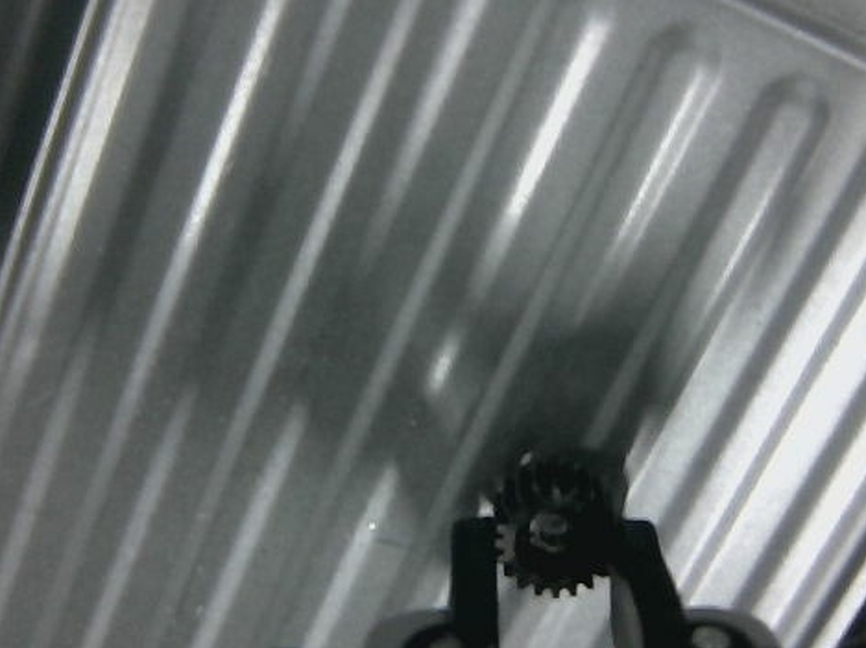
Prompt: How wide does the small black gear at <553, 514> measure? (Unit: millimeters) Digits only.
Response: 19

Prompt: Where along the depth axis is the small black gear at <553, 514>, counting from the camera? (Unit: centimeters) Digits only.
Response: 14.4

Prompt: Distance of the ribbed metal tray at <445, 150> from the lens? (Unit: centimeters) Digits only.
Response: 14.3

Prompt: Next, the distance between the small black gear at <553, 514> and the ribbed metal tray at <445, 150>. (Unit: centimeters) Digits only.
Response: 6.4

